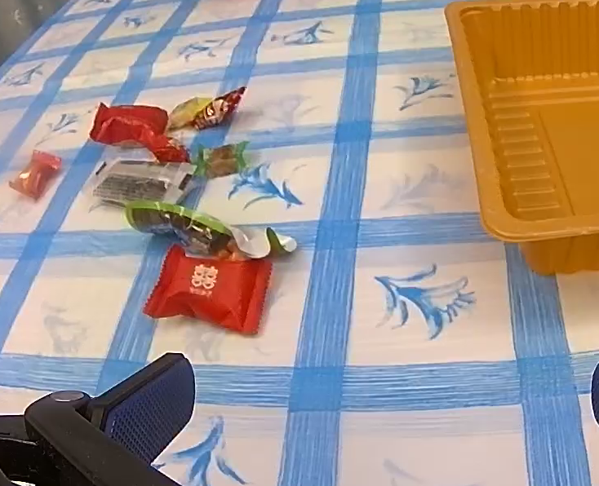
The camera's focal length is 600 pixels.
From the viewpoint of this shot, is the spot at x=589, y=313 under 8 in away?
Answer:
nope
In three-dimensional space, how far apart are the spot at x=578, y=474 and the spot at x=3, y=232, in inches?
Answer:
17.2 in
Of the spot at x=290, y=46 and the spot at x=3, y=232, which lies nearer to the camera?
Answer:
the spot at x=3, y=232
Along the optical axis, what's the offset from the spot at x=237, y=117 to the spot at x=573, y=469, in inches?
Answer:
-10.2 in
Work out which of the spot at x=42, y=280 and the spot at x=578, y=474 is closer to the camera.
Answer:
the spot at x=578, y=474
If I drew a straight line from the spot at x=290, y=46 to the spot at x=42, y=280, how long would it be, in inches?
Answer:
12.4 in
